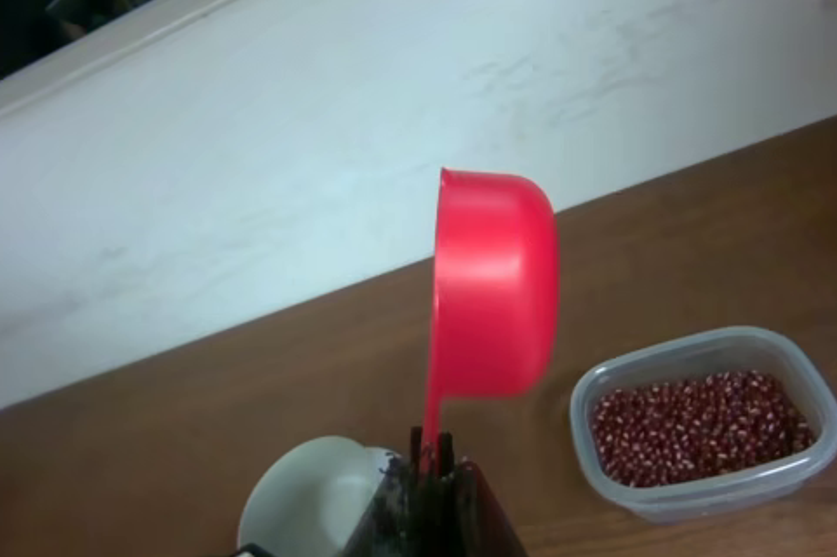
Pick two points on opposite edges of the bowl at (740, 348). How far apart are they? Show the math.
Real span ≈ 16.2 cm
Edge pixels: (580, 461), (829, 389)
Span in the image = √((829 - 580)² + (461 - 389)²) = 259 px
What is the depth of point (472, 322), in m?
0.096
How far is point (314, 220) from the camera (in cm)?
71.1
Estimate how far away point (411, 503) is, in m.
0.075
